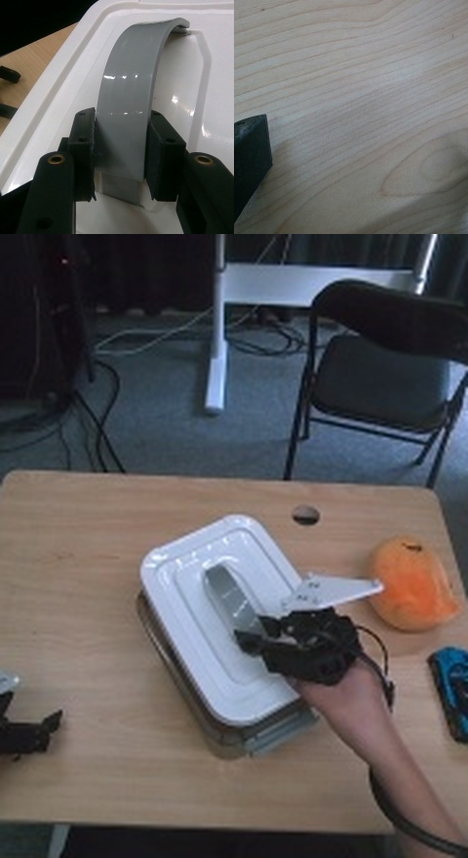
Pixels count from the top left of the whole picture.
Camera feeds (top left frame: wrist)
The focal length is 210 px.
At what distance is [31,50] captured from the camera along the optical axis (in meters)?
0.474

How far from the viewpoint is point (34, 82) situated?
40.4 centimetres

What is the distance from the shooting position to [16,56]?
18.15 inches

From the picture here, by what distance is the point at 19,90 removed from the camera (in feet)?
1.285

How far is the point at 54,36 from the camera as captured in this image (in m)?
0.506

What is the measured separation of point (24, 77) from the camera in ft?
1.359

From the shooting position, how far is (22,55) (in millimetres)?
465

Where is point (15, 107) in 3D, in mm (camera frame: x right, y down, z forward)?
(-183, -17, 364)

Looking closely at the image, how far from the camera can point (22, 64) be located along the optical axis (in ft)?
1.453

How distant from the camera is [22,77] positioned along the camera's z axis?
0.415 meters
